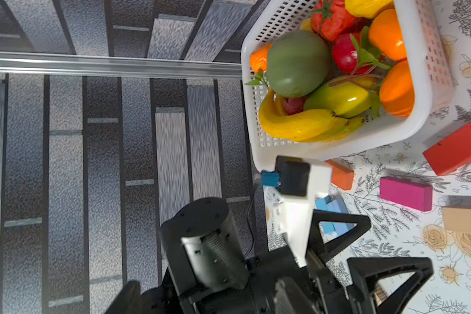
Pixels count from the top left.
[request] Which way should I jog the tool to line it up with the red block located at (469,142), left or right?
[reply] right
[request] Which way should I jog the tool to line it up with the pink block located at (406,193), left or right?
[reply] right
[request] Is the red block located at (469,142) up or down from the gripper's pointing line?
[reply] down
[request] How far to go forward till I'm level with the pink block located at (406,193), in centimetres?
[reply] about 23 centimetres
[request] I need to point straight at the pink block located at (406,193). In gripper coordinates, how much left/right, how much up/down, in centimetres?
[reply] right: 25 centimetres and down: 13 centimetres
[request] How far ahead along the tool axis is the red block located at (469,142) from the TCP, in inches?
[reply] about 8 inches
